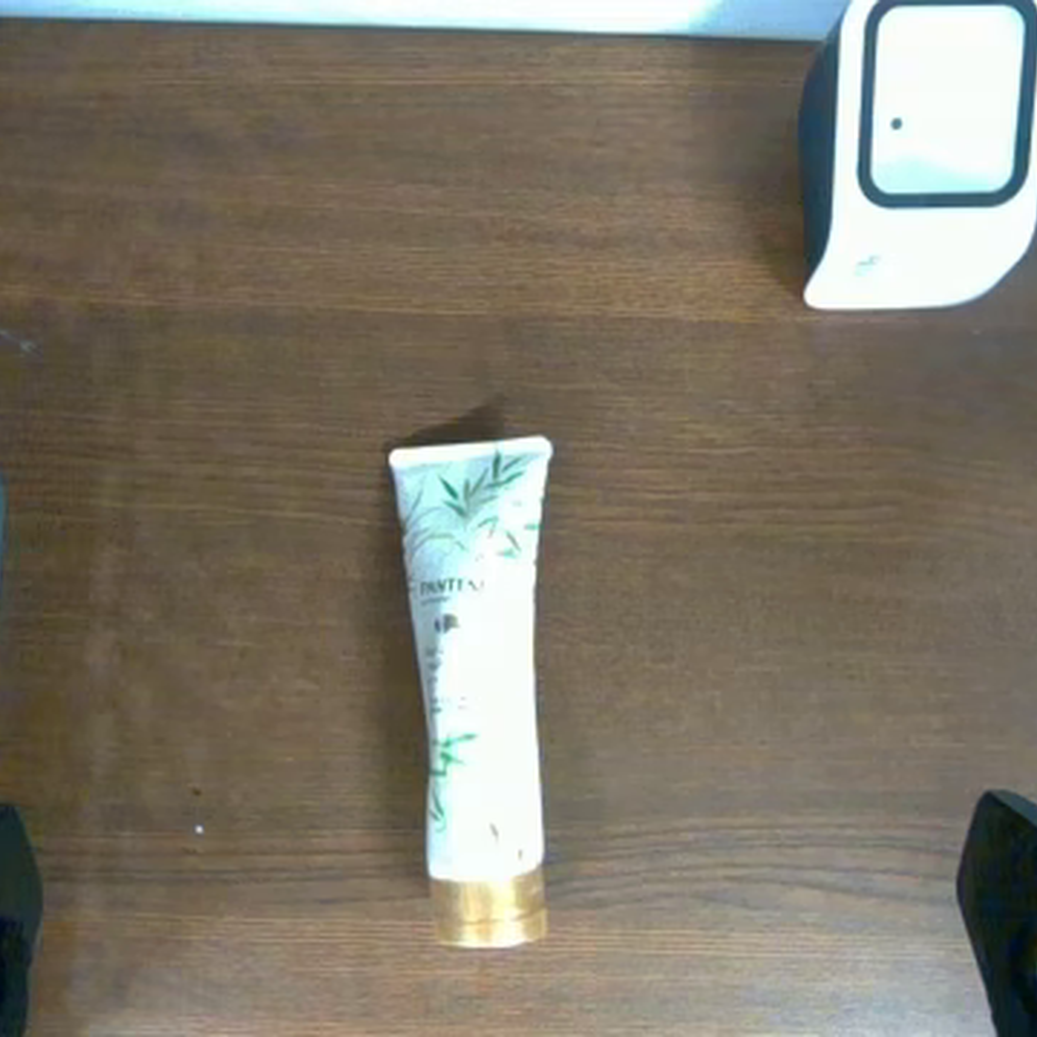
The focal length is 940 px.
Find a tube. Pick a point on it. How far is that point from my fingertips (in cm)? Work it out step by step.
Where the fingertips would meet: pixel (499, 851), depth ~ 9.5 cm
Tube: pixel (468, 488), depth ~ 41.4 cm
Ahead = object depth - fingertip depth = 41.4 - 9.5 = 31.9 cm
Right of the fingertips ~ -1.7 cm
Down from the fingertips ~ -4.8 cm
Total distance = sqrt(ahead**2 + right**2 + down**2) = sqrt(31.9**2 + (-1.7)**2 + (-4.8)**2) = 32.3 cm
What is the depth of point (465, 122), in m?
0.464
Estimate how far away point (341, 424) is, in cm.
44.4
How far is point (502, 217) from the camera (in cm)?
45.8
